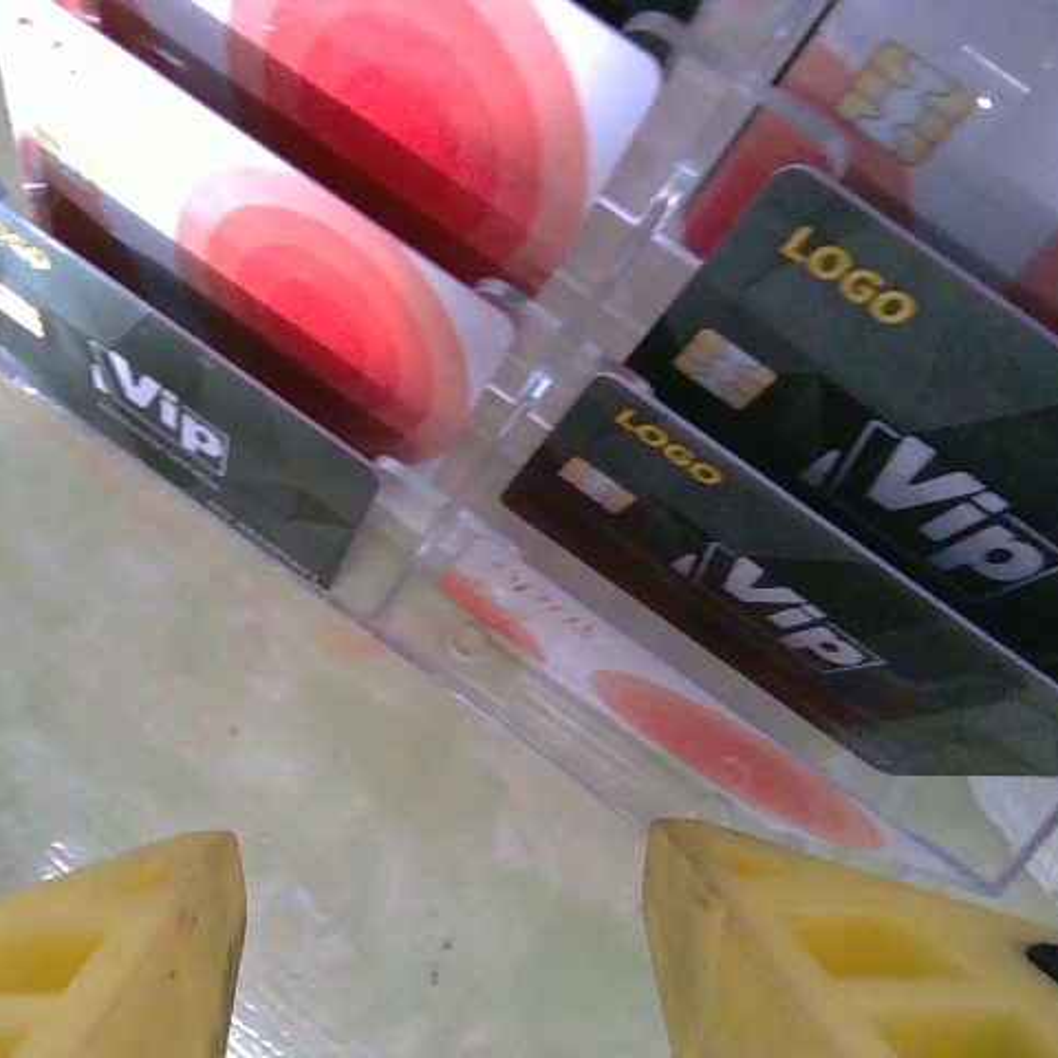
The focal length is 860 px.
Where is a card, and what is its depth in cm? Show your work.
Position in the image: (629, 486)
Opposite edges: (553, 432), (1031, 775)
Size in pixels = sqrt((1031 - 553)^2 + (775 - 432)^2) = 588 px
Physical size: about 8.6 cm
Distance = focal length * physical size / size in pixels = 860 * 8.6 / 588 = 12.6 cm
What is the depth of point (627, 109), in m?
0.092
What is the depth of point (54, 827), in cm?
18.2
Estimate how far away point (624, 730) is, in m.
0.180
